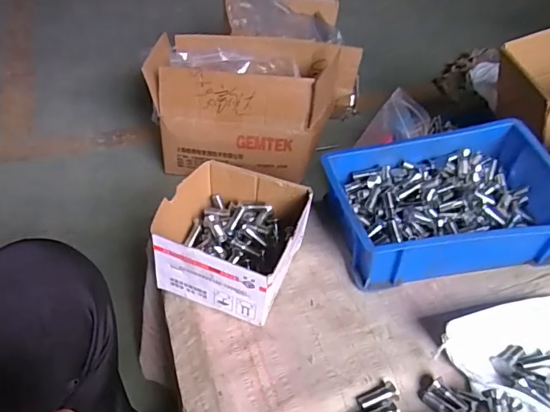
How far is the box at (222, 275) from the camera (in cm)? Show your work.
Edges: (250, 170), (199, 303)
True span ≈ 15.8 cm
Span in pixels = √((250 - 199)² + (303 - 170)²) = 142 px
Focal length ≈ 470 px
Depth = focal length · true span / span in pixels = 470 · 15.8 / 142 = 52.3 cm
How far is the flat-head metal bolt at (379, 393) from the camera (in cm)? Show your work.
Edges: (356, 403), (395, 387)
True span ≈ 3.9 cm
Span in pixels = √((395 - 356)² + (403 - 387)²) = 42 px
Depth = focal length · true span / span in pixels = 470 · 3.9 / 42 = 43.6 cm
